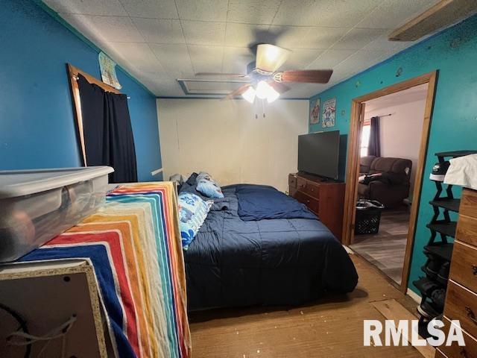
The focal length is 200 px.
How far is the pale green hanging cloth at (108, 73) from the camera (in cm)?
195.2
